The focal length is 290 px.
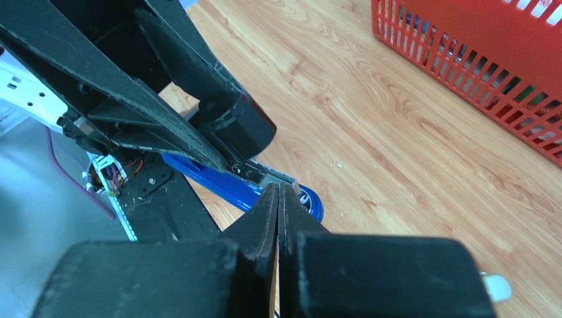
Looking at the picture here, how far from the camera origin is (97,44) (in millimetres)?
144

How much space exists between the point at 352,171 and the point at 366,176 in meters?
0.022

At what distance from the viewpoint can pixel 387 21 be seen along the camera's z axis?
0.465 metres

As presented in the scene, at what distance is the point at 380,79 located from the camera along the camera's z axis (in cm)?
50.0

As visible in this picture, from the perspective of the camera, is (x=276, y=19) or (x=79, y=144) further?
(x=276, y=19)

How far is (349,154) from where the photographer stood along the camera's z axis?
46.0 cm

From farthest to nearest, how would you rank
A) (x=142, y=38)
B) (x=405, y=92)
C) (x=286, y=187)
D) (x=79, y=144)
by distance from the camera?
(x=405, y=92)
(x=79, y=144)
(x=142, y=38)
(x=286, y=187)

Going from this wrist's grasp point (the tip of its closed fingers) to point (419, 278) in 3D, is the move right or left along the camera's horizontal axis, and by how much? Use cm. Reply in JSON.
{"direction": "right", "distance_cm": 2.1}

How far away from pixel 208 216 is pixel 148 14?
14.50 inches

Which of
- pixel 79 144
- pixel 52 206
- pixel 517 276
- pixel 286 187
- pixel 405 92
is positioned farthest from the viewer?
pixel 52 206

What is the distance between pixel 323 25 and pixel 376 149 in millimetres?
284

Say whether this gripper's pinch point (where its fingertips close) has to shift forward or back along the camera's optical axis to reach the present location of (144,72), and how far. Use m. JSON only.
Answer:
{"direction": "forward", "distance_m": 0.023}

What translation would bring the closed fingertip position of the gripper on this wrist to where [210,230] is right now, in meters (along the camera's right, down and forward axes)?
(-0.102, 0.098, 0.302)

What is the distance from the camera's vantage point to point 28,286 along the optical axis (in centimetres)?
47.1

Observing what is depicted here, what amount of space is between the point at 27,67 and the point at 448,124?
500 mm

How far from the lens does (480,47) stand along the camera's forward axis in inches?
13.97

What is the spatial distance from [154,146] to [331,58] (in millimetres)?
449

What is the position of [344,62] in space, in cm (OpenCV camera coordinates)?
(12.4, -17.6, 52.6)

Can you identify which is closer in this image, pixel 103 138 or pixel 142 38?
pixel 142 38

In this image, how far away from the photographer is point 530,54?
30.9 cm

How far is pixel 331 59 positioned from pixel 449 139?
0.810 ft

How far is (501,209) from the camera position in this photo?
391mm

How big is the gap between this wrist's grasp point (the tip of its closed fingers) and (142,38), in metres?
0.113

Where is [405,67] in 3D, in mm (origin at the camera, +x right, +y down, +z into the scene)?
(226, -159, 499)

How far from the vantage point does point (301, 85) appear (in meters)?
0.525

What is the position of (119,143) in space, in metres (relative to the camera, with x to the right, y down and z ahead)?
(-0.094, -0.008, 0.168)

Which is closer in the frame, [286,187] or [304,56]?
[286,187]
